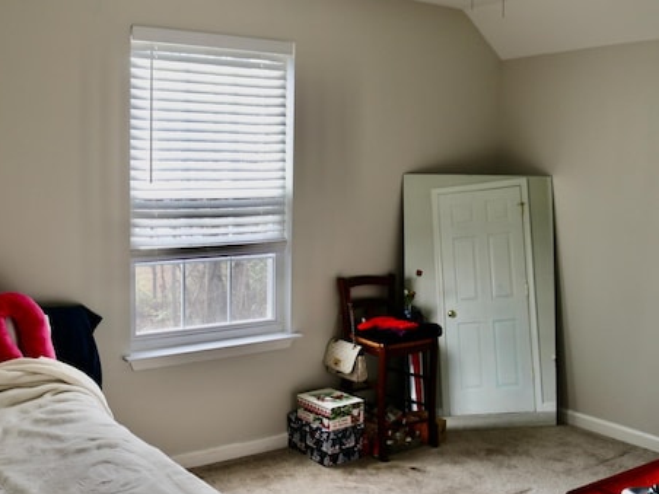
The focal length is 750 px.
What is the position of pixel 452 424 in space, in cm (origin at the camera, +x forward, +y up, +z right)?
(452, -106, 73)

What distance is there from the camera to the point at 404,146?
15.0ft

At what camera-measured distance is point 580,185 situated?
4.55m

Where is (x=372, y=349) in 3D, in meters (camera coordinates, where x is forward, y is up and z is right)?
(4.11, -0.56, 0.23)

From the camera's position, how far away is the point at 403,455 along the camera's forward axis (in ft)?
13.5

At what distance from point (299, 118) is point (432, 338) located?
1.43m

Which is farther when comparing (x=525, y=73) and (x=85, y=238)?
(x=525, y=73)

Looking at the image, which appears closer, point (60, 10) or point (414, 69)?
point (60, 10)

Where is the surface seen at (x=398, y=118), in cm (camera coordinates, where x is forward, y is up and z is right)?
(454, 78, 42)

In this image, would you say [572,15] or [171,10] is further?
[572,15]

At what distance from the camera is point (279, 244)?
4.14 meters

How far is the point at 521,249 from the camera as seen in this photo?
4.62 m

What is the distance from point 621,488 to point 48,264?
2.49m

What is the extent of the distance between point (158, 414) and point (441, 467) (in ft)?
4.89

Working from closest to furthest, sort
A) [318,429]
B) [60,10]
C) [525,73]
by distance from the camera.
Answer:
1. [60,10]
2. [318,429]
3. [525,73]

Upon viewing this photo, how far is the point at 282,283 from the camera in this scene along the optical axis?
164 inches

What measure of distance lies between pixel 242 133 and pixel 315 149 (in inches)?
18.4

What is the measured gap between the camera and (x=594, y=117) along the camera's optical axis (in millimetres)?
4457

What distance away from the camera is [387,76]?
14.6 ft

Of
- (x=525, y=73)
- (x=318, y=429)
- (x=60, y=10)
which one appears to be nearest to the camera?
(x=60, y=10)

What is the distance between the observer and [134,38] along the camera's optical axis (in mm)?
3507

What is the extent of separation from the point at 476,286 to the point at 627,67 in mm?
1512

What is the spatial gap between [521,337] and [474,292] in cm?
40
